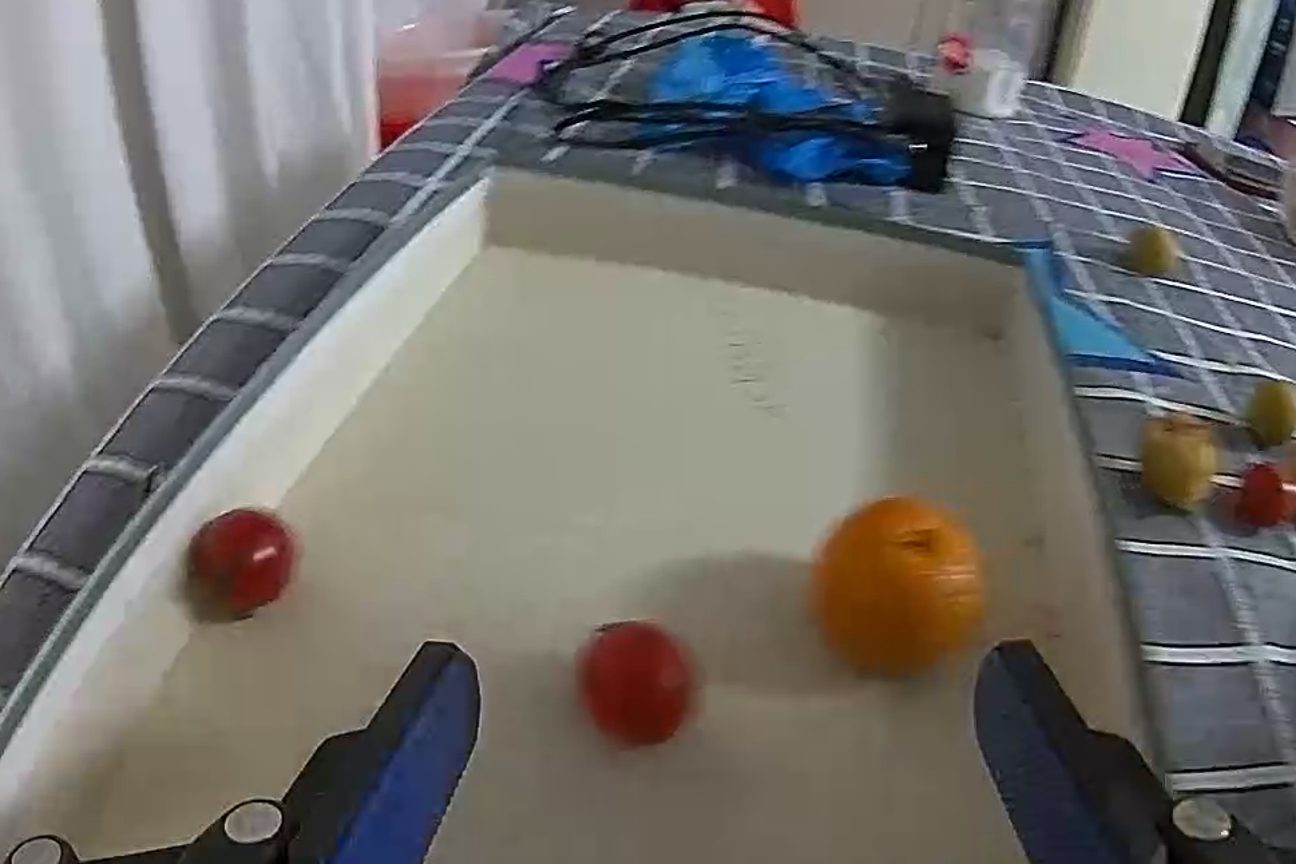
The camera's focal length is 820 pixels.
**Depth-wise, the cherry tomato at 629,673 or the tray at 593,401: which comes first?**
the cherry tomato

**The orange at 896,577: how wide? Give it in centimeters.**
approximately 3.6 cm

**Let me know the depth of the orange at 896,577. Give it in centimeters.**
approximately 16.2 cm

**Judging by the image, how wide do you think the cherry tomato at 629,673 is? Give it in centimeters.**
approximately 2.2 cm

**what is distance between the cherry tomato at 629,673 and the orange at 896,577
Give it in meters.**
approximately 0.056 m

